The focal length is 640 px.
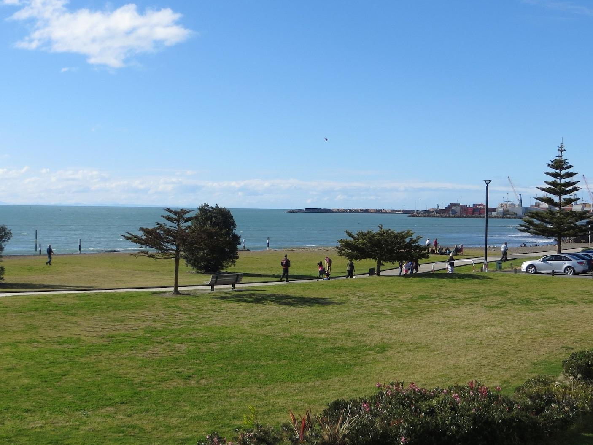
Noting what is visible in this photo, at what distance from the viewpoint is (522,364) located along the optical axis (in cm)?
1643

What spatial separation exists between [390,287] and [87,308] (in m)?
13.8

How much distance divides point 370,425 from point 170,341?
1017cm

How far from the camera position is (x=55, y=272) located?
39.9 meters

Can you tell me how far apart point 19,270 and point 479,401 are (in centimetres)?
3709

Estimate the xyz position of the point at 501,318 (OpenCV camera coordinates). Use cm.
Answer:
(741, 348, 2295)

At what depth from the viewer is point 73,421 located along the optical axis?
38.8ft

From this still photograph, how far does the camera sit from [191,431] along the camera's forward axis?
1133cm

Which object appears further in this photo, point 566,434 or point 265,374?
point 265,374

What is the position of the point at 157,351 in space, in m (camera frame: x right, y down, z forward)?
(-3.79, 3.53, 17.32)

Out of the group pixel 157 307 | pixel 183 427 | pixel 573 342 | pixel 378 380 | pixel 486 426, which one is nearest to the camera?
pixel 486 426

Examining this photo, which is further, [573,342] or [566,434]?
[573,342]

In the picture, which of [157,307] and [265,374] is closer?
[265,374]

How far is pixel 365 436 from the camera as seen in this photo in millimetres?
9364

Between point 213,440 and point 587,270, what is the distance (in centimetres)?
3305

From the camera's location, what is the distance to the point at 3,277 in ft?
116

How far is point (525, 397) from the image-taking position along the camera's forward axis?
11.1 metres

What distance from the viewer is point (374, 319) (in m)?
22.8

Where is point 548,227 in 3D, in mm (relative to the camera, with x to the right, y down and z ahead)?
(22162, 469, 55971)

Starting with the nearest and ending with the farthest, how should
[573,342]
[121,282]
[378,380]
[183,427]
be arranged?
[183,427] < [378,380] < [573,342] < [121,282]

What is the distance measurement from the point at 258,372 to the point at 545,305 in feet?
49.1

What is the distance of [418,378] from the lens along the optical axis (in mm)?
15021

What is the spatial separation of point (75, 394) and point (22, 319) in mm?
7850
